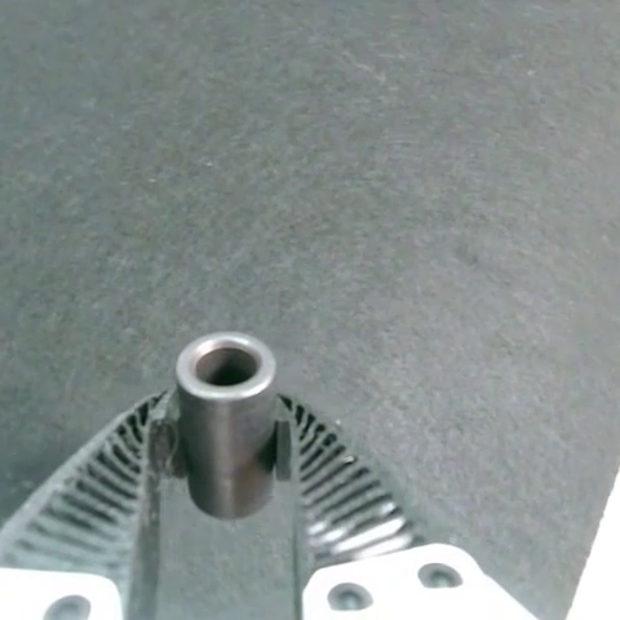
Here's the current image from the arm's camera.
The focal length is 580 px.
the short grey metal sleeve real width (centimeters)	1.9
viewer distance to the short grey metal sleeve (centimeters)	11.5
